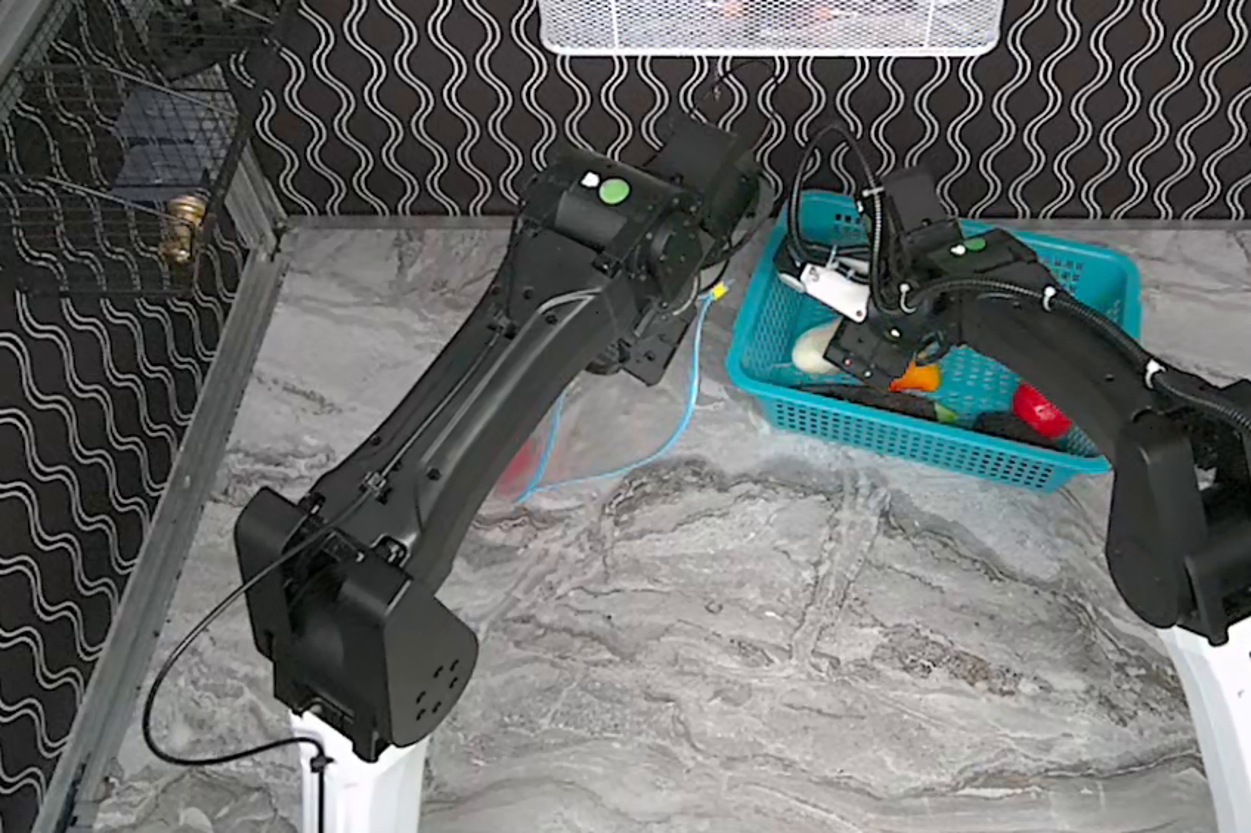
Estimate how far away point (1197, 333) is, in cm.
114.8
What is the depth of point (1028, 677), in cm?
91.0
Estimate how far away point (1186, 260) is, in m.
1.204
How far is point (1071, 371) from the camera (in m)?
0.675
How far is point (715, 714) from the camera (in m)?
0.889
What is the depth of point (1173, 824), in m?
0.835
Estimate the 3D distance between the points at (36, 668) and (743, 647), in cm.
56.7
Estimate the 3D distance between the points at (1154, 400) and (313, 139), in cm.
92.2
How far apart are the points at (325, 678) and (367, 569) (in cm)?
8.5
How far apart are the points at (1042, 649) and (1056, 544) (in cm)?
9.9
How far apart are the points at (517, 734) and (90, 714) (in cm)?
37.9
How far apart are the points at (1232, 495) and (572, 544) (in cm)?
55.8
